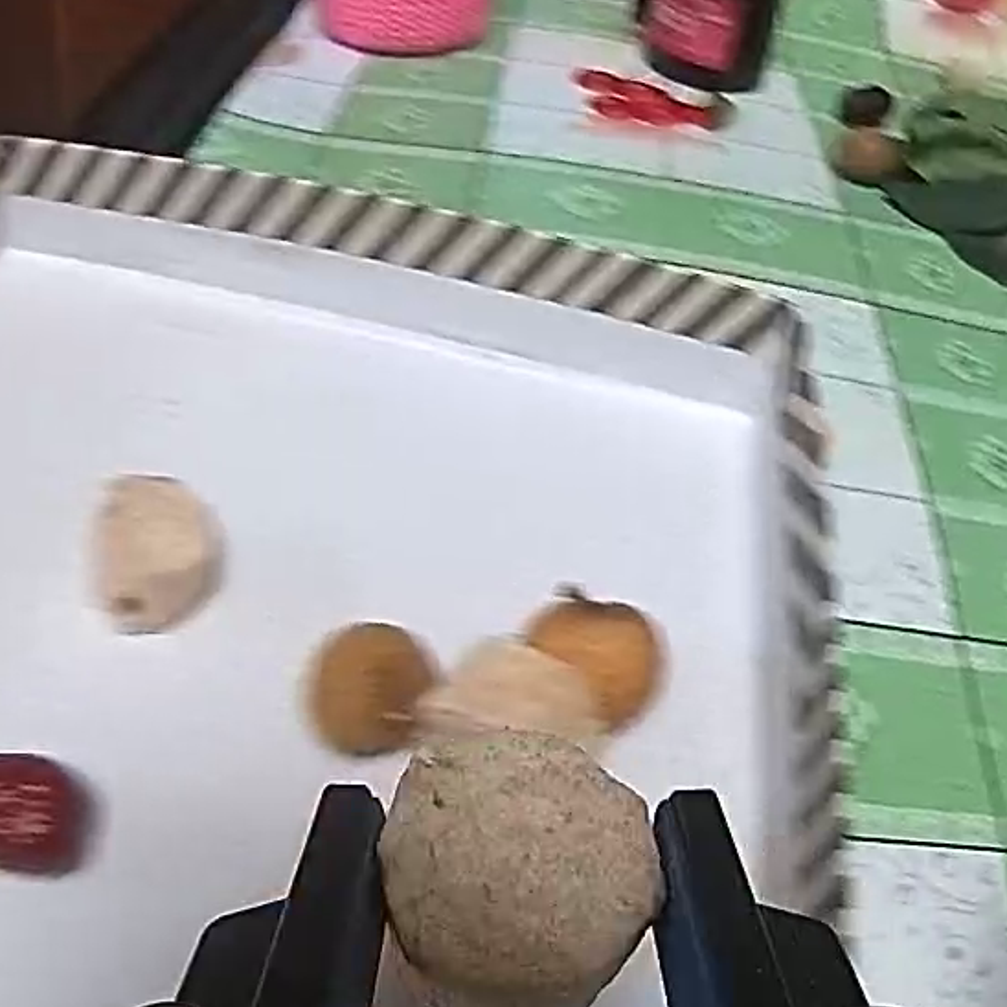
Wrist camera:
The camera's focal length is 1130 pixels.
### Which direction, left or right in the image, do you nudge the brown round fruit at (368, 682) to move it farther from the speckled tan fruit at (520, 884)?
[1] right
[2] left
[2] left

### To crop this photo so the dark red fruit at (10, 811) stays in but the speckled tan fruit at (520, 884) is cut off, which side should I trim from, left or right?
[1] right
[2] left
[1] right

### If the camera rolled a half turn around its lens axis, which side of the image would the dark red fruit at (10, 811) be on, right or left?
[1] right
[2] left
[1] right

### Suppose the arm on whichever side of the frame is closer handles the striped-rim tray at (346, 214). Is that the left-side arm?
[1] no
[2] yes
[2] yes

